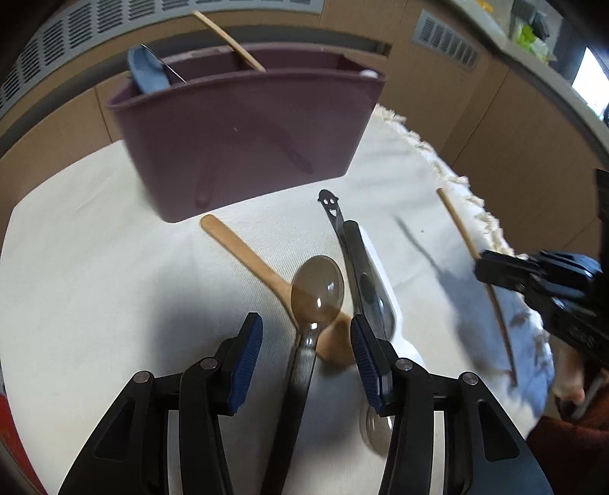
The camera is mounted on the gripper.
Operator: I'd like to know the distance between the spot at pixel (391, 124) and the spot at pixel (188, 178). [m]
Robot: roughly 0.288 m
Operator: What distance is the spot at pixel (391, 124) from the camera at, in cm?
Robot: 28.4 cm from the camera.
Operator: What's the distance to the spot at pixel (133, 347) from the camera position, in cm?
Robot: I'd say 11.1 cm.
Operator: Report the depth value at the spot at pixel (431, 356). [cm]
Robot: That's 14.0 cm.
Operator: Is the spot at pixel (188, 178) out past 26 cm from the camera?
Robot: No.
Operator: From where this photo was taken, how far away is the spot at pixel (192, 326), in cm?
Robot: It's roughly 12.7 cm from the lens.
